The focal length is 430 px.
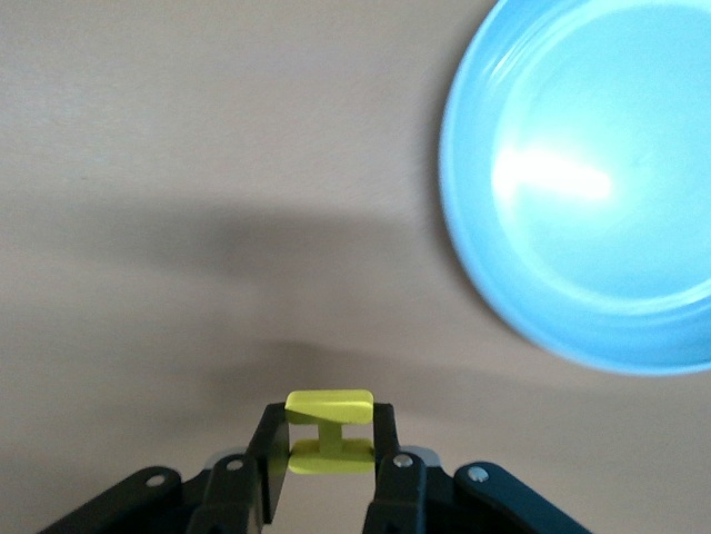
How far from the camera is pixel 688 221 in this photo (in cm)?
20.4

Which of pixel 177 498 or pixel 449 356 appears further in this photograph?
pixel 449 356

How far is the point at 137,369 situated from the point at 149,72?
0.156m

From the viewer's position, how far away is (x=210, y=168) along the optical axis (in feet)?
0.715

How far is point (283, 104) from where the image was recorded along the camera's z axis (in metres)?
0.212

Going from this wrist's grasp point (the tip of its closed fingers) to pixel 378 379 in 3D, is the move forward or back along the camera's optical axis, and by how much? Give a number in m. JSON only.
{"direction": "forward", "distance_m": 0.065}

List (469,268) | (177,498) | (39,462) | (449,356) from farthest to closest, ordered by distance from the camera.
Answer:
(39,462) → (449,356) → (469,268) → (177,498)

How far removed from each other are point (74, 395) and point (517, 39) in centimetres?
29.2

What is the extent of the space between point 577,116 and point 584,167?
24mm

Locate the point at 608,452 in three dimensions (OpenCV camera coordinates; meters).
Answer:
(0.135, 0.098, 0.229)

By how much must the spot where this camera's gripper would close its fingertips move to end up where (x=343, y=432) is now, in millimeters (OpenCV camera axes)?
(5, 9, 17)

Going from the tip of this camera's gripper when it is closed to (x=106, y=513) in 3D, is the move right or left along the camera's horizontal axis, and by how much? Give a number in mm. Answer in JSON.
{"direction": "left", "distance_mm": 46}

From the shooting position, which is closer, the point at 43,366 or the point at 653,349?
the point at 653,349

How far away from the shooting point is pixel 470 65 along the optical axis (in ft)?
0.600

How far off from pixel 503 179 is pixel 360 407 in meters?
0.129

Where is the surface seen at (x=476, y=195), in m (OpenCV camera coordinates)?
(0.056, -0.035, 0.202)

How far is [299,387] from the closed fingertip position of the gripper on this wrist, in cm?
7.1

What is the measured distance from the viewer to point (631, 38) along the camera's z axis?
194 mm

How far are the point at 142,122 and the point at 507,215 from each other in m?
0.188

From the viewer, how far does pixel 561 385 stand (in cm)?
22.5

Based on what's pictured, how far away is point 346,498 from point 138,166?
21.2 centimetres

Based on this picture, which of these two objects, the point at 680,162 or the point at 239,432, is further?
the point at 239,432

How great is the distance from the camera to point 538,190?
20.6cm

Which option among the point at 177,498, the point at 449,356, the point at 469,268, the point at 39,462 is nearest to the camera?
the point at 177,498

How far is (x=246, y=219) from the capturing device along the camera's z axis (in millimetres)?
221

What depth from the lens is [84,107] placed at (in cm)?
21.6

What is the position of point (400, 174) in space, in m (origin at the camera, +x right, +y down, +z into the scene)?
(0.021, -0.047, 0.213)
